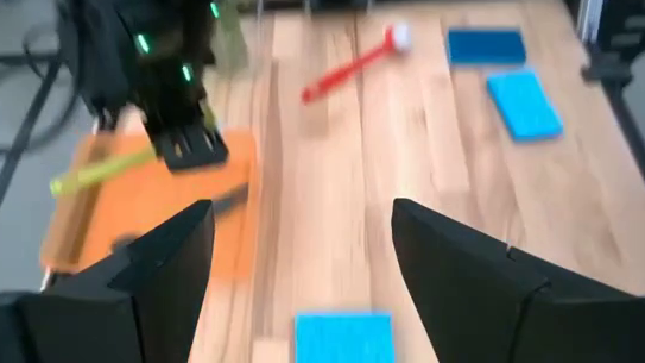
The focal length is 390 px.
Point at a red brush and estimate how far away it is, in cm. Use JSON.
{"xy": [396, 43], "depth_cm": 59.3}
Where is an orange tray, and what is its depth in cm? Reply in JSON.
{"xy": [108, 213], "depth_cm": 54.4}
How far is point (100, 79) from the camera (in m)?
0.263
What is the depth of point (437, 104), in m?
0.558
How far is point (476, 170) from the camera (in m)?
0.501
